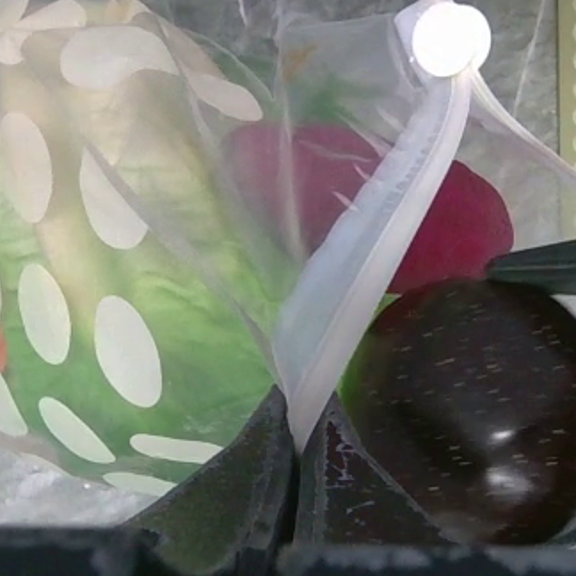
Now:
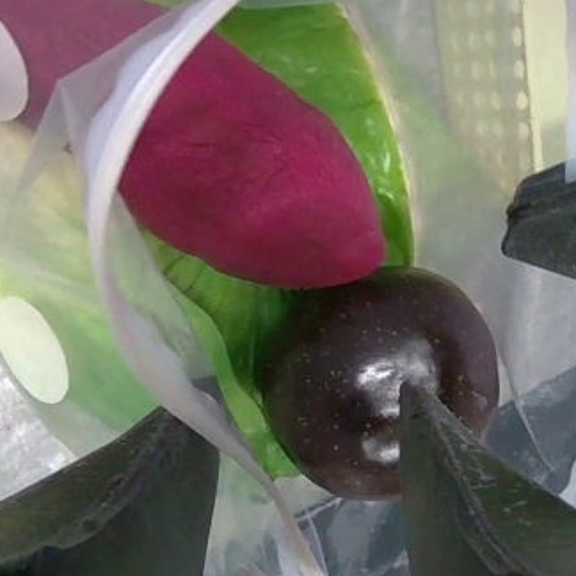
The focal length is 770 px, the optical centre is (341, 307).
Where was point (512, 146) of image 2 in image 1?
out of view
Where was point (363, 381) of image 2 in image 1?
hidden
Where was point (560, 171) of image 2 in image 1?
moved
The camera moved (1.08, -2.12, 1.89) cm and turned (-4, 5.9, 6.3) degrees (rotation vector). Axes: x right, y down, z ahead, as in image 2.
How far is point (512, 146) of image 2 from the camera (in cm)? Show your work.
Same point in image 1: out of view, so can't triangulate
Estimated depth ≈ 38.3 cm
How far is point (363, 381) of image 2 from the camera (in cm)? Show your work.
Same point in image 1: hidden, so can't triangulate
Estimated depth ≈ 18.7 cm
